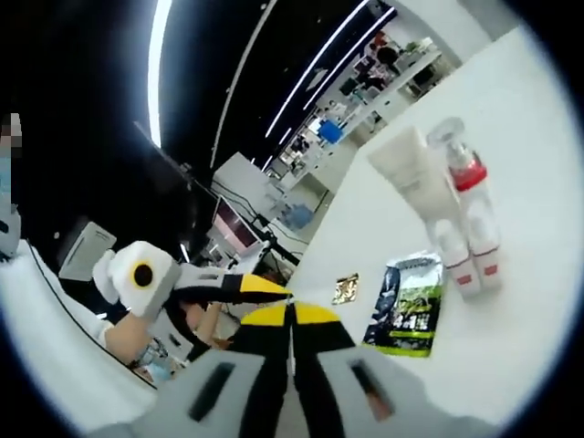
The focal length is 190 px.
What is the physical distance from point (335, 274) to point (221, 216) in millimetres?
557

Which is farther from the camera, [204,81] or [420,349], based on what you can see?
[204,81]

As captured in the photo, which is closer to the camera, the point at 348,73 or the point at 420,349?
the point at 420,349

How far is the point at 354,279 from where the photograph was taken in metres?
0.354

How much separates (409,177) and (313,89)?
6102 mm

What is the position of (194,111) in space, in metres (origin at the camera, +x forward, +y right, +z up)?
(2.469, -1.535, 1.715)

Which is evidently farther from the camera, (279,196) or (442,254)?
(279,196)

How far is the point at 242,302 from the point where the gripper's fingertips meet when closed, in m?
0.072

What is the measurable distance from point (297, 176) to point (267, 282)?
11.796ft

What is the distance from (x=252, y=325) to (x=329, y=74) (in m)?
6.218

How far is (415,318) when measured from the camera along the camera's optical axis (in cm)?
17.7

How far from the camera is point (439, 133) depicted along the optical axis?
10.8 cm

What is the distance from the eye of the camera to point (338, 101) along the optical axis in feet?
15.811

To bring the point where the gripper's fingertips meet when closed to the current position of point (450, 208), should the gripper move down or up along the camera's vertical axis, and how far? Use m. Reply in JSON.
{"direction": "up", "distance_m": 0.064}

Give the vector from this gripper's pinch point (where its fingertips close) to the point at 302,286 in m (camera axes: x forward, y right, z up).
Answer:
(0.397, 0.024, -0.140)

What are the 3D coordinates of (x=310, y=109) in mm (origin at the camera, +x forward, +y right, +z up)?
(5251, 641, 3351)

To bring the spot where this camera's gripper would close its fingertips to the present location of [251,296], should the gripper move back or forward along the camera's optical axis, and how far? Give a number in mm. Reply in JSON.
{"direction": "forward", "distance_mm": 34}

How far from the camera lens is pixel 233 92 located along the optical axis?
104.19 inches

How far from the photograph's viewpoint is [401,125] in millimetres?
705

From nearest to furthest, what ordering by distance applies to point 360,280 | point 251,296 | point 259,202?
point 251,296, point 360,280, point 259,202

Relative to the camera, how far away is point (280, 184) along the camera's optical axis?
3.994 metres

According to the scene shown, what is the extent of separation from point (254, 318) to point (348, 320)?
263 mm

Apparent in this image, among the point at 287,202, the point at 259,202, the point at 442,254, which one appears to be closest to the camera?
the point at 442,254

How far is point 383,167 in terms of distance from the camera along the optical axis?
15.3cm

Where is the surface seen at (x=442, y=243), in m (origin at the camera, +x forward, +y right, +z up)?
(0.115, 0.120, -0.020)

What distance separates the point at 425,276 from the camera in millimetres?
207

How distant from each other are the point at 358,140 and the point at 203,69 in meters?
2.591
